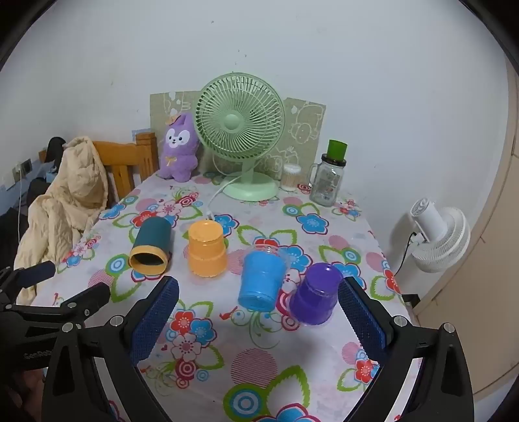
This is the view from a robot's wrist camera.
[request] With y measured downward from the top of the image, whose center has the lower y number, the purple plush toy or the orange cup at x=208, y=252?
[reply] The purple plush toy.
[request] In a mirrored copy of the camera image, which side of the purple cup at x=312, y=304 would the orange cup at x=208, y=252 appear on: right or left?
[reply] Right.
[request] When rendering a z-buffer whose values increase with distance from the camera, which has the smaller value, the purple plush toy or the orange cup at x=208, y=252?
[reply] The orange cup.
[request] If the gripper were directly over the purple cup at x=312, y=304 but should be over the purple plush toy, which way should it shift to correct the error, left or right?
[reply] Left.
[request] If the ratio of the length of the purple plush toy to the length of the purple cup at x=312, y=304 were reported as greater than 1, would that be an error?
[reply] No.
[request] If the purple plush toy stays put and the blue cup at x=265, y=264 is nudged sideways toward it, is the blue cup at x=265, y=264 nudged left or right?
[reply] Left.
